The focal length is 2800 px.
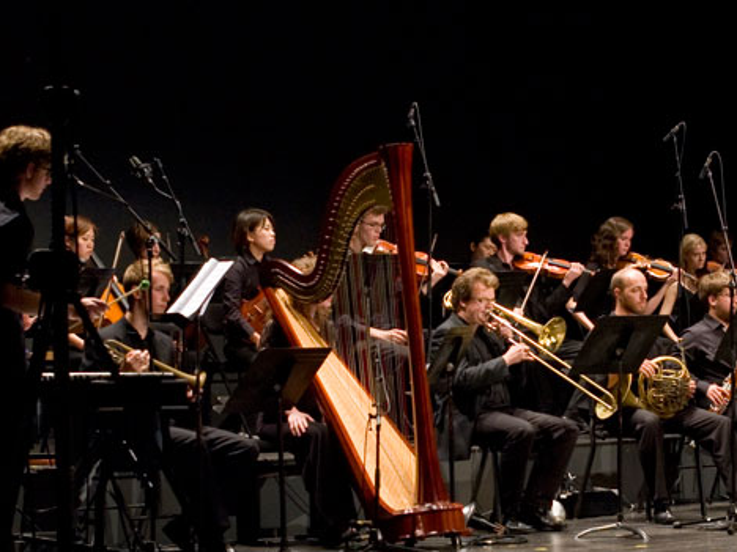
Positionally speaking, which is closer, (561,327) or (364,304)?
(364,304)

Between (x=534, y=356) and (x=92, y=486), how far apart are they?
2635 millimetres

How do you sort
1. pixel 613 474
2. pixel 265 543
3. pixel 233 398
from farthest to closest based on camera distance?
pixel 613 474, pixel 265 543, pixel 233 398

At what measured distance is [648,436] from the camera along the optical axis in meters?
15.0

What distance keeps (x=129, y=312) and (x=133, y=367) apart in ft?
3.77

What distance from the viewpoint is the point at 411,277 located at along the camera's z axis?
10402 mm

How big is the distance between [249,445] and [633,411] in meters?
3.44

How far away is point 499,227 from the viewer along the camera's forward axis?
17468 mm

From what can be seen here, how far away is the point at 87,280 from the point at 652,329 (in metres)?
3.00

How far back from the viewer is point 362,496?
452 inches

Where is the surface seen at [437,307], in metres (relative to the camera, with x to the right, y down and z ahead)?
(0.46, 0.21, 18.90)

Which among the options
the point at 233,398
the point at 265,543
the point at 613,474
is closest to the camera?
the point at 233,398

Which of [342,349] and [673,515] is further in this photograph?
[673,515]

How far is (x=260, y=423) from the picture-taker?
45.1 ft

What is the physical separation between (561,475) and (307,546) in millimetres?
1690

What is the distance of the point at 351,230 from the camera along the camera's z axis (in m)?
10.8

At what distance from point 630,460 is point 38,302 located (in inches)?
344

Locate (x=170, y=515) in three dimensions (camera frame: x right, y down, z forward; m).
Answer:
(-0.93, 1.12, 13.14)

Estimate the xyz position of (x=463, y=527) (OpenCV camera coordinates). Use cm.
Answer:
(37, 98, 1091)

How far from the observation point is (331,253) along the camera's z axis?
35.8ft

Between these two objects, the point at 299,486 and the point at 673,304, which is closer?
the point at 299,486

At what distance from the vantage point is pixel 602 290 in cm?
1646

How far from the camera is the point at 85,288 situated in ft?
38.5
